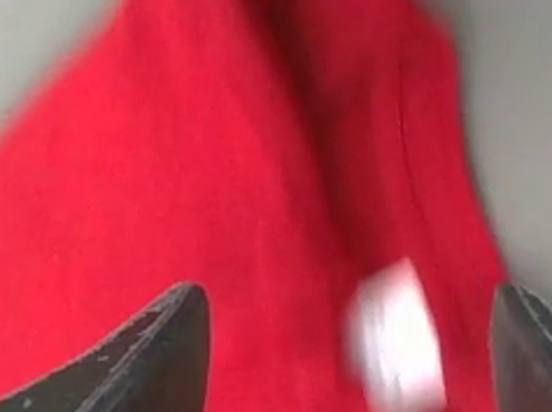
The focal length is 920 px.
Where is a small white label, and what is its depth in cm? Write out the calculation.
Pixel: (394, 338)
Edges: (351, 361), (433, 333)
Size in pixels = √((433 - 351)² + (361 - 333)²) = 87 px
True size ≈ 2.3 cm
Distance from the camera = focal length × true size / size in pixels = 920 × 2.3 / 87 = 24.3 cm
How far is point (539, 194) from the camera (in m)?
0.23
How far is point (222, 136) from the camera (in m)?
0.24
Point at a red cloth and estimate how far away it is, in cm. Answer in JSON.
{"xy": [248, 138], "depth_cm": 23.7}
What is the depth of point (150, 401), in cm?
10.5
